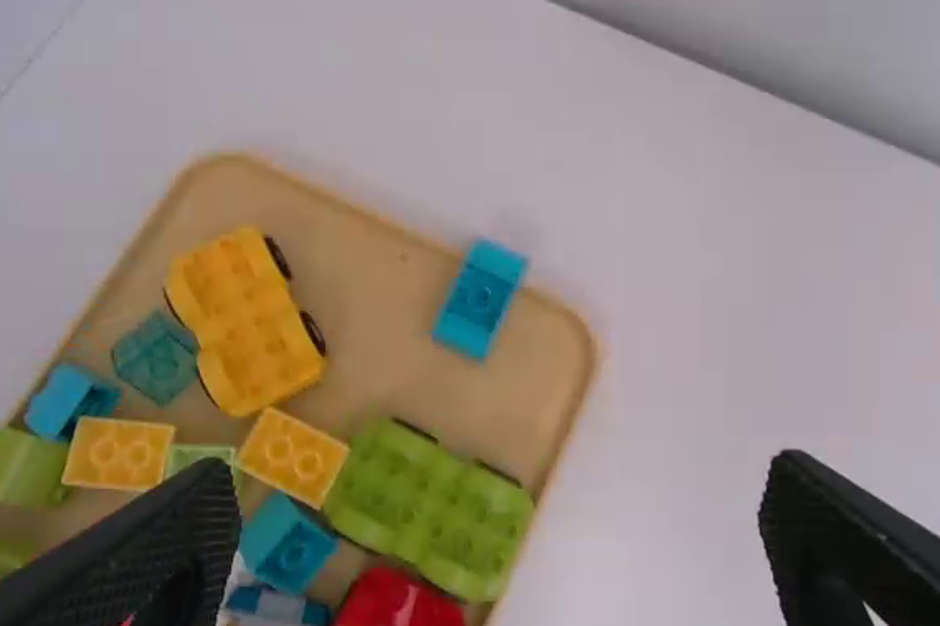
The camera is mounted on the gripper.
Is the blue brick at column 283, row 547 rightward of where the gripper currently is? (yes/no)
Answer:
no
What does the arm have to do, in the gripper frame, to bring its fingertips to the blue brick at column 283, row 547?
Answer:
left 103 mm, then down 187 mm, then forward 144 mm
